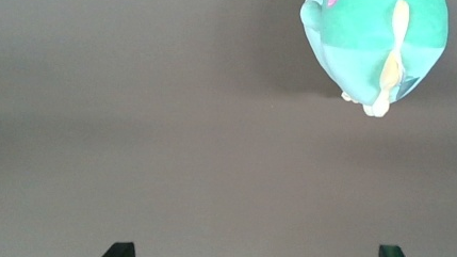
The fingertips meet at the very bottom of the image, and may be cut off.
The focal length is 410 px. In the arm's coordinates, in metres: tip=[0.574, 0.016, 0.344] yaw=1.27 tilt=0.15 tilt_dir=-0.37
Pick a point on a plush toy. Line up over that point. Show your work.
Plush toy: pixel (376, 26)
Where the gripper would land: (278, 79)
Gap right in the picture ~ 0.077 m
Gap up in the picture ~ 0.076 m
Picture right, in the arm's axes = (cos(yaw), sin(yaw)) = (cos(1.27), sin(1.27)) = (0.296, 0.955)
Picture up, in the arm's axes = (-sin(yaw), cos(yaw)) = (-0.955, 0.296)
Move = gap right * picture right + gap up * picture up = 0.077 * (0.296, 0.955) + 0.076 * (-0.955, 0.296) = (-0.050, 0.096) m
New position = tip + move = (0.574, 0.016) + (-0.050, 0.096) = (0.524, 0.112) m
Distance to move = sqrt((-0.050)**2 + 0.096**2) = 0.108 m
Lined up already (within 0.02 m)? 0.108 >= 0.02, so no
